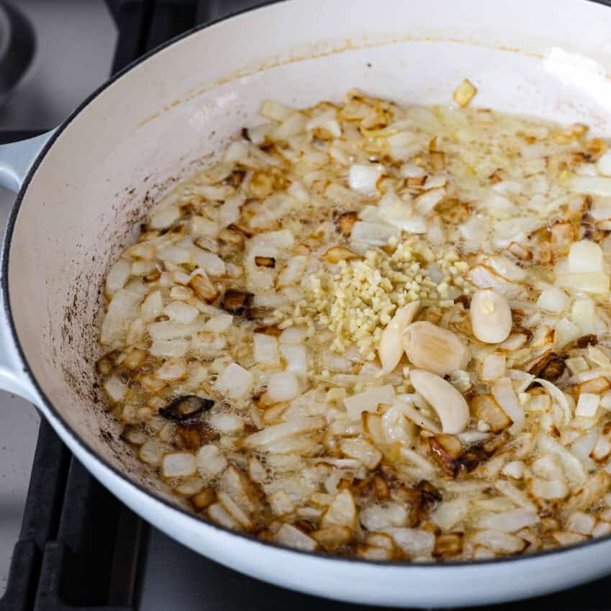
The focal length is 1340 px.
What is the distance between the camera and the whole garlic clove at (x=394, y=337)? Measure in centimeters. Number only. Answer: 45.9
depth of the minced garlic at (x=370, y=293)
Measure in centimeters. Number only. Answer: 47.3
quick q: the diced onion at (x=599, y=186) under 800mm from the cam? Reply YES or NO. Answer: YES
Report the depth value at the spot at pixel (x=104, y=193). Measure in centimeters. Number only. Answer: 50.1
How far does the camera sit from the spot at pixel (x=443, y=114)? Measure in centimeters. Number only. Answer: 55.8
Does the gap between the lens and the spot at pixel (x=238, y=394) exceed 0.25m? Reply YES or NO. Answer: YES
